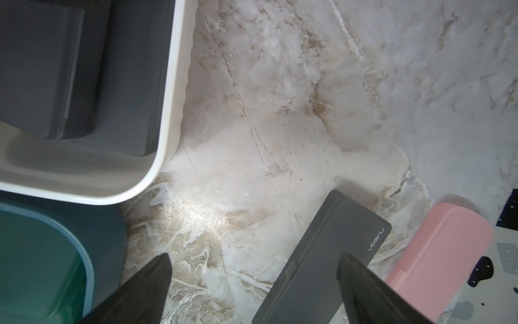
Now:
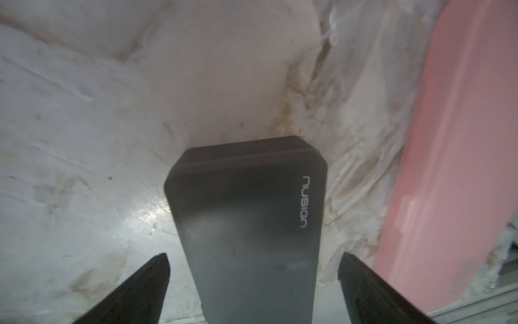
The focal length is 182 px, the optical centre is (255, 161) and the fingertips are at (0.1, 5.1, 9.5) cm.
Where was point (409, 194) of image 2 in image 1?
[403, 270]
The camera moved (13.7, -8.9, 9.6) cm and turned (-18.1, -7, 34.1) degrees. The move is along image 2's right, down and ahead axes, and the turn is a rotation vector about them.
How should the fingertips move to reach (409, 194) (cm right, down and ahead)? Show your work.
Match in image 1: (403, 270)
Lens distortion: small, but non-square pixels can throw off triangulation
Depth by eye ≈ 10.7 cm
Right of the camera = (x − centre x) × depth ÷ focal length = (409 − 255) × 10.7 ÷ 182 = 9.1 cm
Down from the camera = (y − centre y) × depth ÷ focal length = (194 − 161) × 10.7 ÷ 182 = 1.9 cm
From the fingertips = (right, down, depth) − fingertips = (9.1, 1.9, 10.7) − (0.1, 5.1, 9.5) = (9.0, -3.2, 1.2) cm
Would the fingertips close on that exact spot? no
